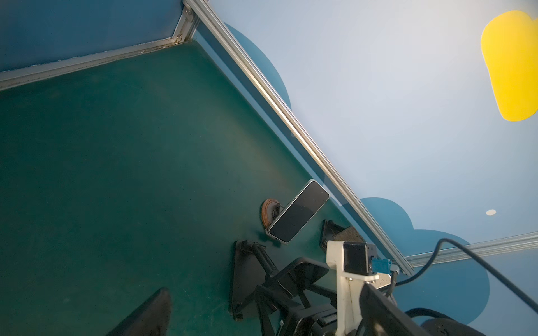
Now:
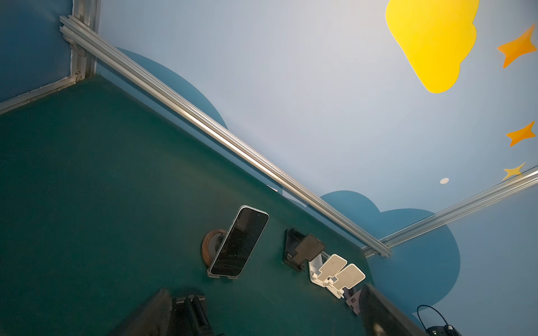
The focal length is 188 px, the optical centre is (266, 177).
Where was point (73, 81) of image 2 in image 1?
[173, 42]
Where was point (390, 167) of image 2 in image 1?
[438, 186]
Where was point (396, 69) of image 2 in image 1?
[476, 89]
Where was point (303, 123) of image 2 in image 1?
[365, 123]
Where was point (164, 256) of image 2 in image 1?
[235, 205]
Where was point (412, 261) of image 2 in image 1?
[435, 284]
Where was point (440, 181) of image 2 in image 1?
[486, 212]
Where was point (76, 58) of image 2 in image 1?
[183, 22]
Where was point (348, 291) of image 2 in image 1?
hidden
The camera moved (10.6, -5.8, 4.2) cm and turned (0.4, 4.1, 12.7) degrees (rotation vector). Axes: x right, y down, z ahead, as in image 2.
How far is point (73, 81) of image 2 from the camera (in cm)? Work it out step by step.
In image 1: (173, 42)
Lens distortion: small, but non-square pixels can throw off triangulation
Depth by eye ~ 43.3 cm
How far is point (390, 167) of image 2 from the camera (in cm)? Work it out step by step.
In image 1: (438, 186)
Lens distortion: small
With the camera's turn undone = (438, 186) rotated by (-0.4, -4.1, -12.7) degrees = (413, 152)
Parallax in x = 413 - 390 = 23 px
Pixels from centre = 413 - 266 = 147 px
Depth = (focal length * move right - pixels from centre * move ahead) / parallax = (188 * 10.6 - 147 * 4.2) / 23 = (1992.8 - 617.4) / 23 = 1375.4 / 23 = 59.8 cm
